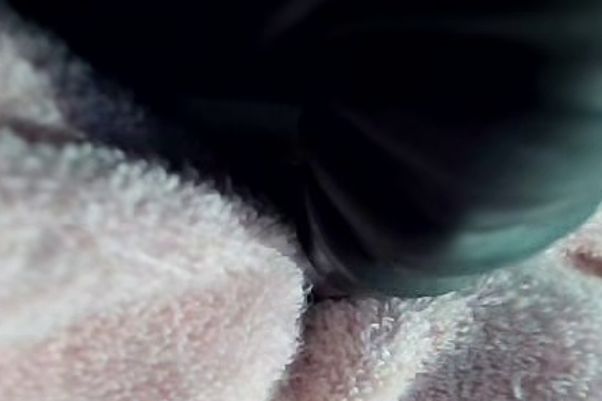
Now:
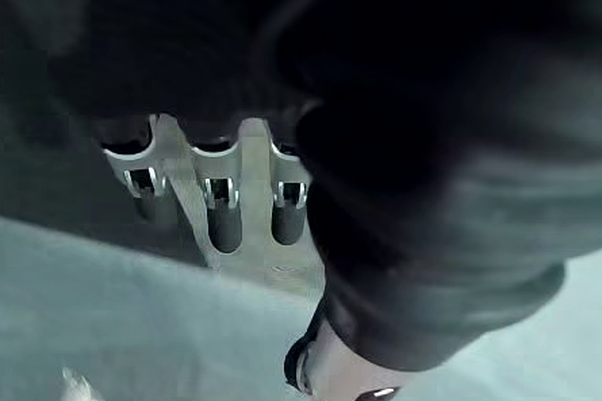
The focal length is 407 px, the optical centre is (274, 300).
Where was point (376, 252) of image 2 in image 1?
on the gripper
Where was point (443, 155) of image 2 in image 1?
on the gripper
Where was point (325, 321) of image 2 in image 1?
on the gripper
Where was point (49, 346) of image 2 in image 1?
out of view
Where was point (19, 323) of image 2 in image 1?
out of view
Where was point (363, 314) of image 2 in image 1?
on the gripper
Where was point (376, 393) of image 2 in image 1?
on the gripper
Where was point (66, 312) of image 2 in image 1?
out of view
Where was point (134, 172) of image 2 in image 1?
moved
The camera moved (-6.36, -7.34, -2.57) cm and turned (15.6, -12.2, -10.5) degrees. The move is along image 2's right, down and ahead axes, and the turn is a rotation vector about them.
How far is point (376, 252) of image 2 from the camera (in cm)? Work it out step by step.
In image 1: it moves with the camera, so can't triangulate
Estimated depth ≈ 6.7 cm
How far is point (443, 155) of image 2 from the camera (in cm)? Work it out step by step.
In image 1: it moves with the camera, so can't triangulate
Estimated depth ≈ 5.1 cm
